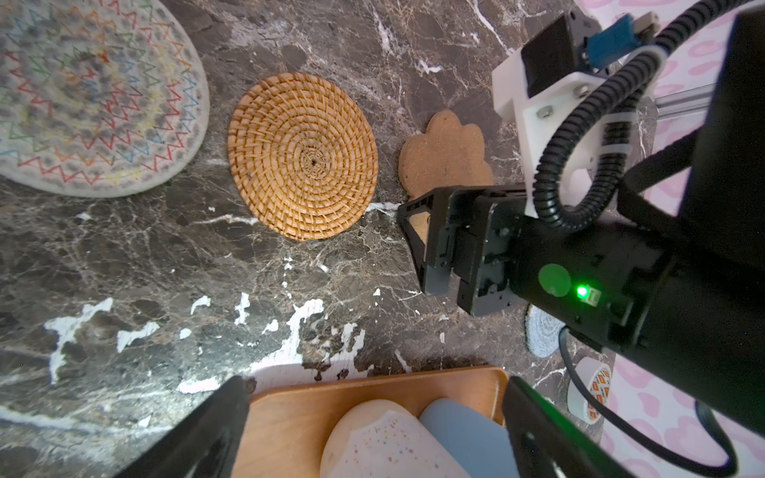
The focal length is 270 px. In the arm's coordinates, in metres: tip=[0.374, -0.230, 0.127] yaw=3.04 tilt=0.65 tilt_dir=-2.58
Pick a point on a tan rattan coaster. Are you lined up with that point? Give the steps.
Tan rattan coaster: pixel (301, 140)
Where the gripper would land if it went straight down: (287, 301)
Error right in the image ≈ 0.011 m
Error up in the image ≈ 0.107 m
Image right, in the arm's axes = (cos(yaw), sin(yaw)) = (cos(3.04), sin(3.04)) = (-0.995, 0.101)
Image up, in the arm's axes = (-sin(yaw), cos(yaw)) = (-0.101, -0.995)
Move = error right × image right + error up × image up = 0.011 × (-0.995, 0.101) + 0.107 × (-0.101, -0.995) = (-0.022, -0.105) m
Goal = tip + move = (0.374, -0.230) + (-0.022, -0.105) = (0.352, -0.335) m
Length of the move = √((-0.022)² + (-0.105)²) = 0.107 m
Lined up (within 0.02 m)? 0.107 ≥ 0.02, so no
